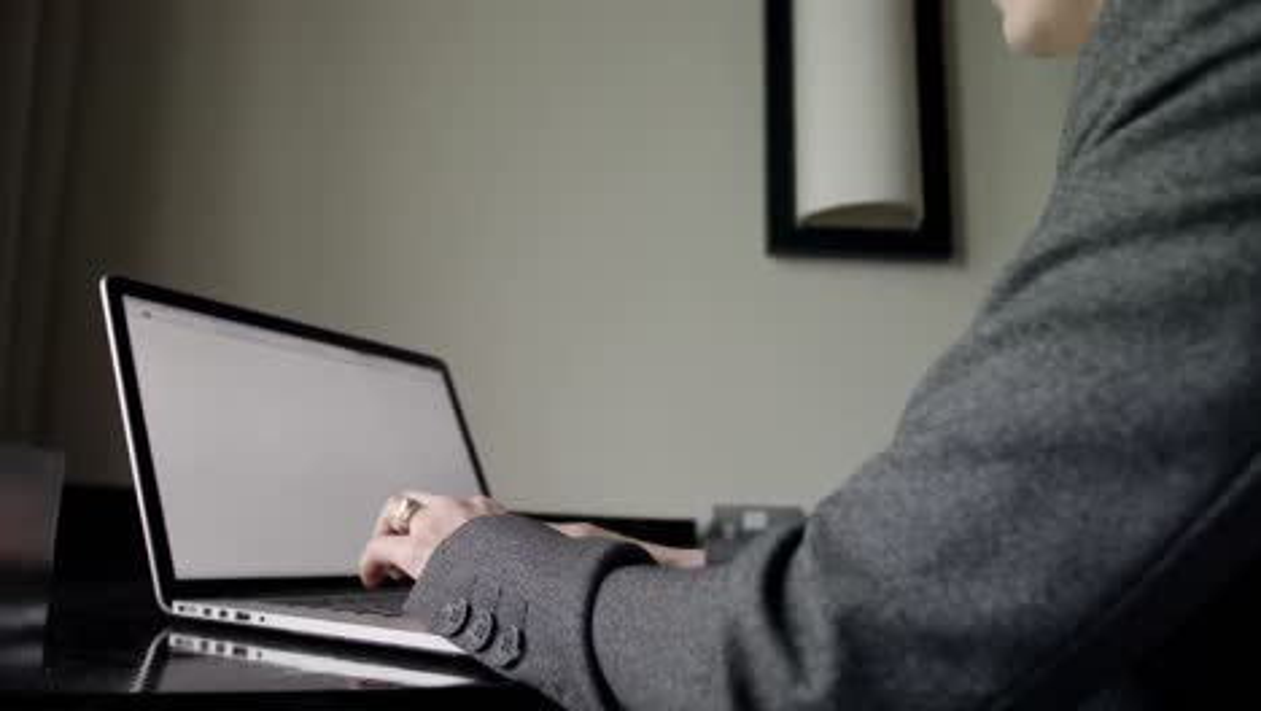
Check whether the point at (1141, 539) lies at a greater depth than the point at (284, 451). no
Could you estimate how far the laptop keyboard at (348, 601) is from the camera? approx. 103.5 cm
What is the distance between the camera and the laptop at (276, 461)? approx. 114.5 cm
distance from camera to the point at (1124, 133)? approx. 69.3 cm
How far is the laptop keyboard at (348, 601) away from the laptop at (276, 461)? approx. 15.6 cm
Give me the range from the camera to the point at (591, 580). approx. 76.7 cm
